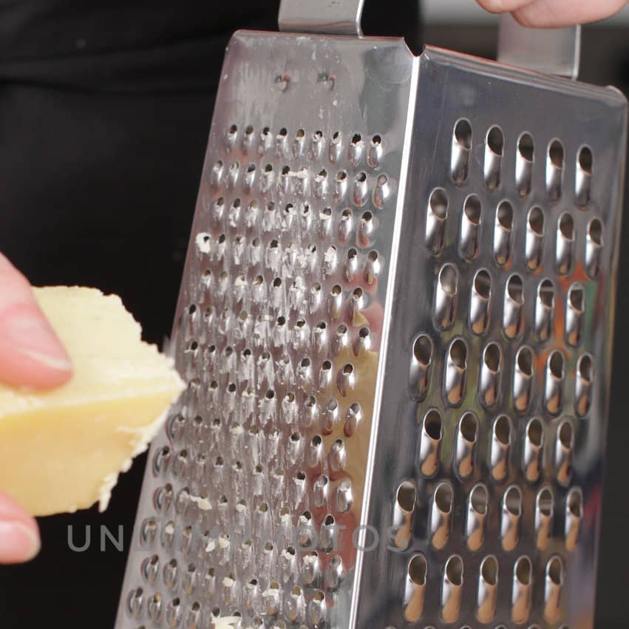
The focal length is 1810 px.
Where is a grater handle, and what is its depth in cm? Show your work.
Position in the image: (539, 47)
Endpoints: (498, 38), (579, 58)
Span in pixels = √((579 − 498)² + (58 − 38)²) = 83 px
True span ≈ 2.2 cm
Depth = focal length × true span / span in pixels = 1810 × 2.2 / 83 = 48.0 cm
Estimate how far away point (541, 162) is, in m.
0.449
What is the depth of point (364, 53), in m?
0.421
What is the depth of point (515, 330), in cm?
45.2
